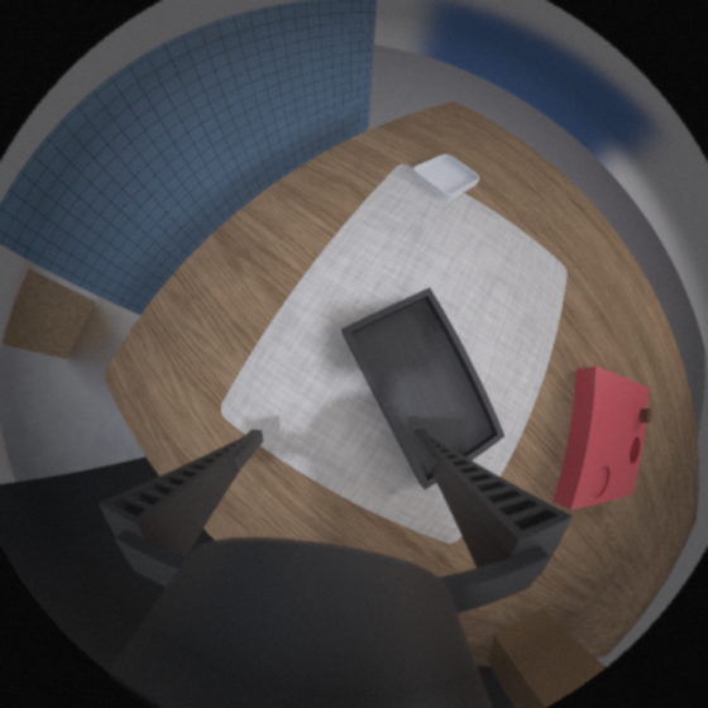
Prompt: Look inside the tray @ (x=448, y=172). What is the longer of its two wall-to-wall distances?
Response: approximately 0.073 metres

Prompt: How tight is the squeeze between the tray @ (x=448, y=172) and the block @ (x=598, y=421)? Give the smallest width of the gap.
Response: approximately 0.244 metres

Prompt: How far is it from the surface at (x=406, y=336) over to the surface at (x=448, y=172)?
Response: approximately 0.234 metres

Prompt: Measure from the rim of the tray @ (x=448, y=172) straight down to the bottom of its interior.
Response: approximately 0.008 metres

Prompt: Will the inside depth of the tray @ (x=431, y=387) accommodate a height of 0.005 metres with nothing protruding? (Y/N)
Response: Y

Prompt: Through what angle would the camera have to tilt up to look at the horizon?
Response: approximately 80 degrees

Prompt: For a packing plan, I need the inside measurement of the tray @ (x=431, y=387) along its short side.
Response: approximately 0.072 metres

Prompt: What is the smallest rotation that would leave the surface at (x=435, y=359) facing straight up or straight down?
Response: approximately 0 degrees

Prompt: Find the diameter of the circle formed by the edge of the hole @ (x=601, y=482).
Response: approximately 0.040 metres

